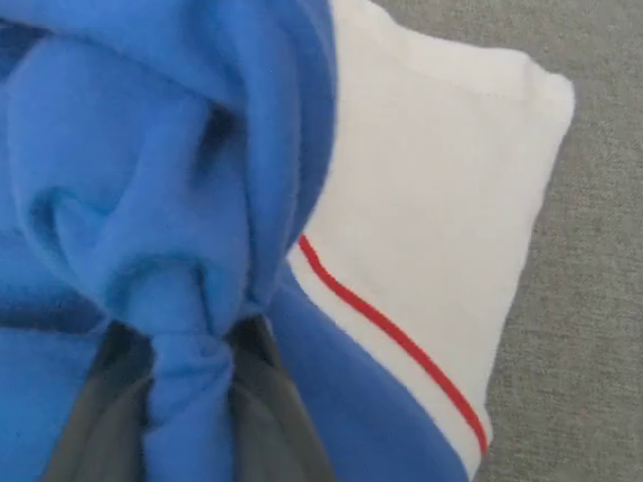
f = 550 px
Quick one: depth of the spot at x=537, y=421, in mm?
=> 168 mm.
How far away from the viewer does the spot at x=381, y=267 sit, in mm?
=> 173 mm.
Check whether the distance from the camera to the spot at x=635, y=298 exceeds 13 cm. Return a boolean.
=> True
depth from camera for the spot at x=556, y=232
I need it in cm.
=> 19.3 cm.
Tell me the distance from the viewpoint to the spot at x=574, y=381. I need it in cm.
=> 17.5 cm.
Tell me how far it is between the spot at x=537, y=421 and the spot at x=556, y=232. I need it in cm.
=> 6.1 cm.
